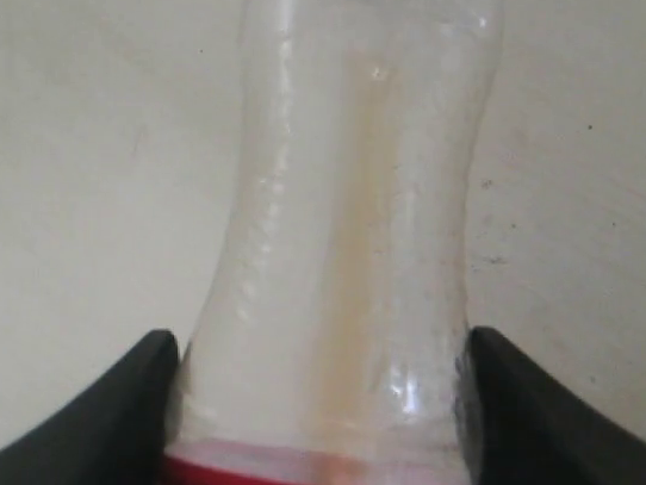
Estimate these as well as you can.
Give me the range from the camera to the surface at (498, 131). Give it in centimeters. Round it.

21 centimeters.

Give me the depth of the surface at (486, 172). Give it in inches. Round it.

8 inches.

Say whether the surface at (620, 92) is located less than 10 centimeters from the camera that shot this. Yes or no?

No.

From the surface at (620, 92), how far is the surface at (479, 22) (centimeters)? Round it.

5 centimeters.

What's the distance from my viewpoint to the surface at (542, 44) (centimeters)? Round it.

21 centimeters.

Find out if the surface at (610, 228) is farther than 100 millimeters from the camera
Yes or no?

Yes.

